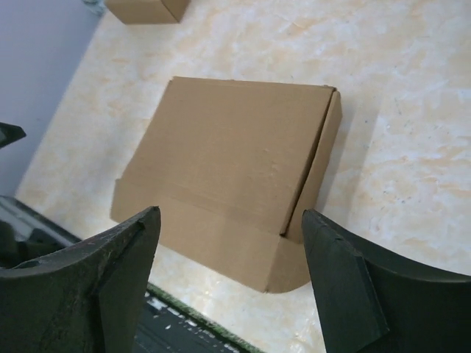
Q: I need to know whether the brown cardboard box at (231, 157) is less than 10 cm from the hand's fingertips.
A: No.
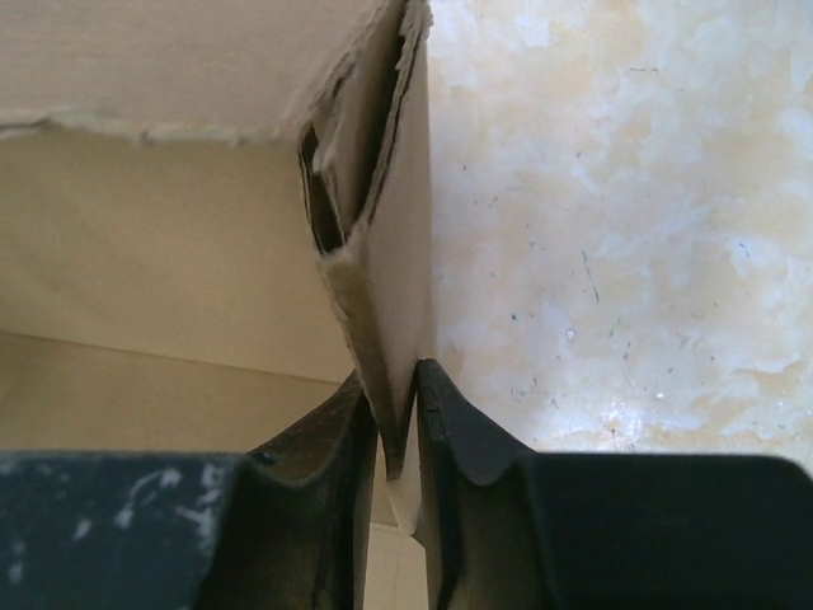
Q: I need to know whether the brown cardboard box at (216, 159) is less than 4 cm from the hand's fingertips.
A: No.
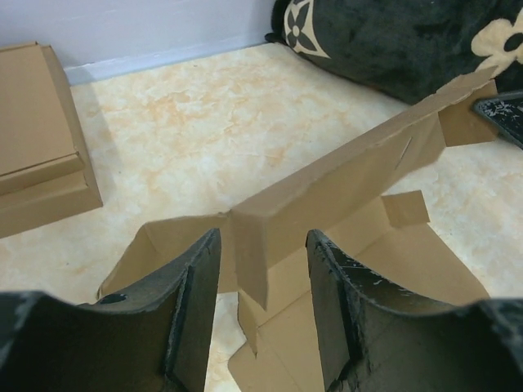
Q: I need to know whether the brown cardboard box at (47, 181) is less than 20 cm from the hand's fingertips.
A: No.
